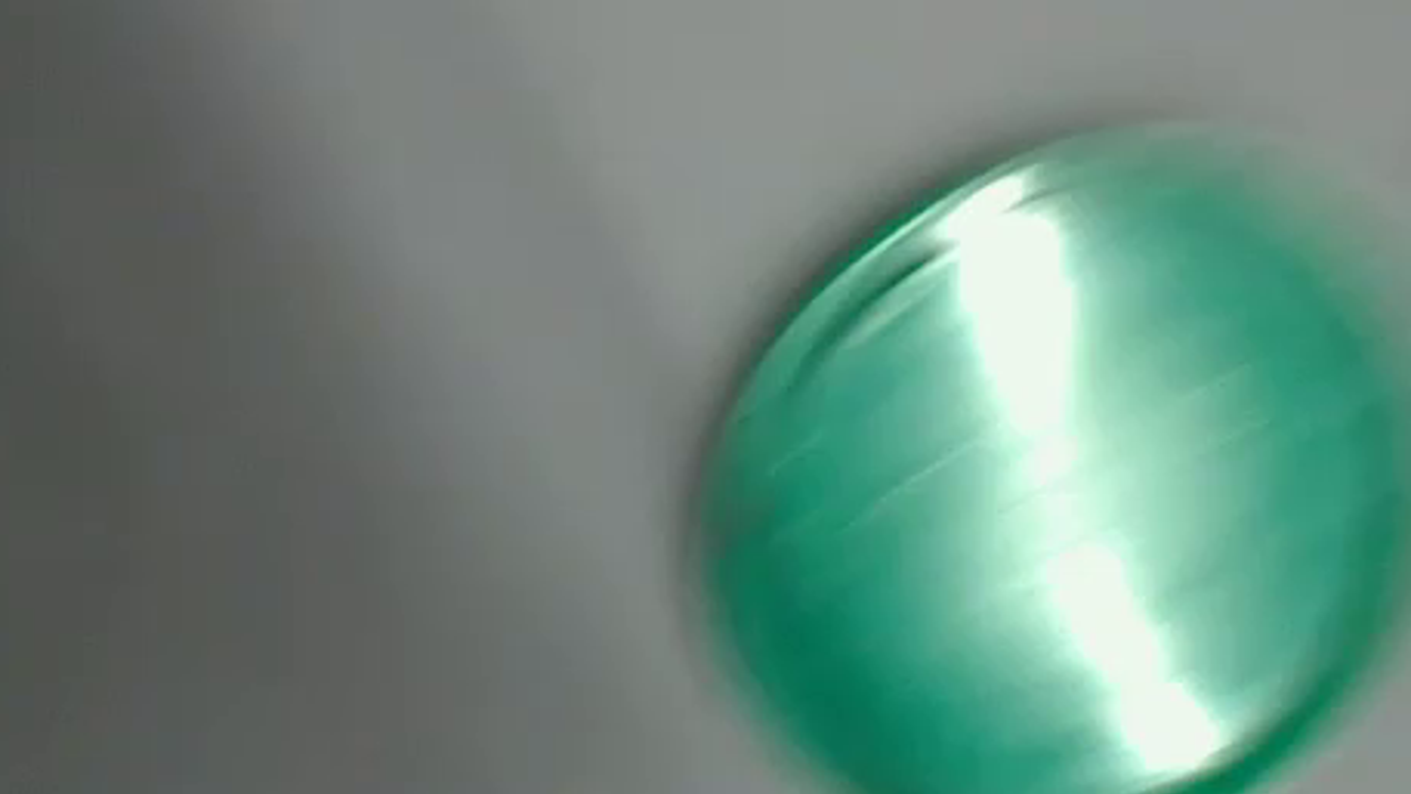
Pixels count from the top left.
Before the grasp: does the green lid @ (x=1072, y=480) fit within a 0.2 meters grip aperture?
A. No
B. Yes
B
